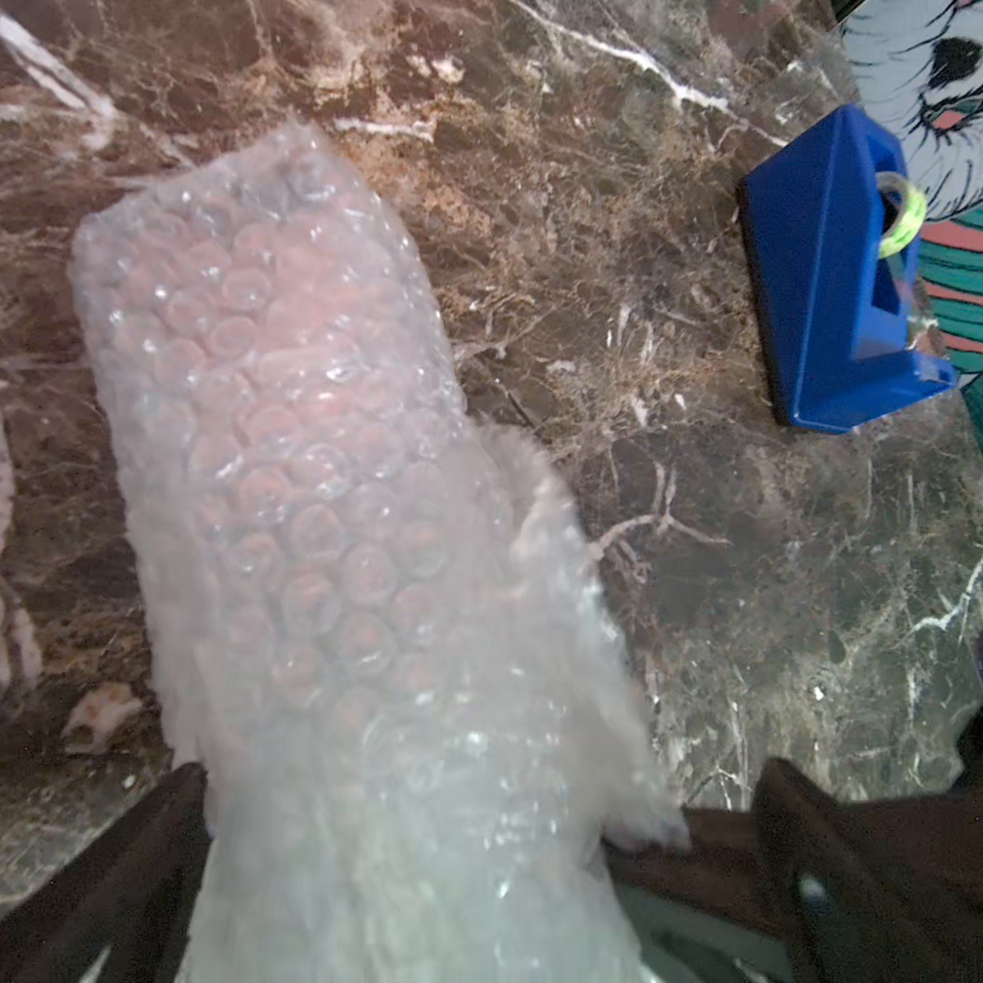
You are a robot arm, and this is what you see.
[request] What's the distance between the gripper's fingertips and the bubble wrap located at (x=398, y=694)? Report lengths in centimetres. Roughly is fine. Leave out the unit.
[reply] 2
